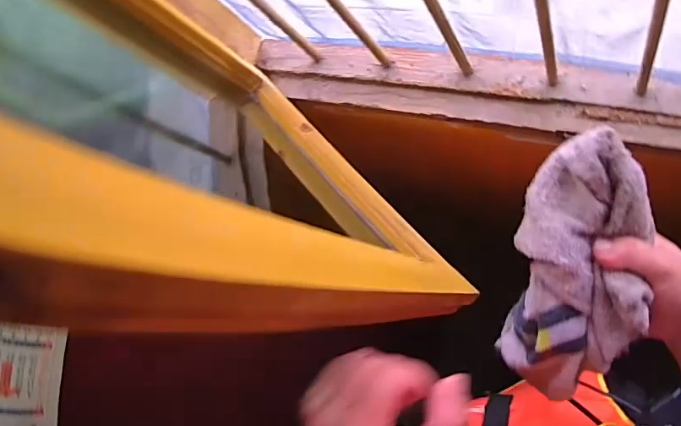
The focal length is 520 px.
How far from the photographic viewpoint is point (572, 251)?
12.68 inches

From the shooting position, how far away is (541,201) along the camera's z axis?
338 mm

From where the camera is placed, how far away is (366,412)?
25.5 centimetres

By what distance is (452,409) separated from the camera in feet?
0.864

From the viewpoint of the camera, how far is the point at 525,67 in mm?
585

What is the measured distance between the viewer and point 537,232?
34.0cm

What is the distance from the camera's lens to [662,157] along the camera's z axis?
1.776ft
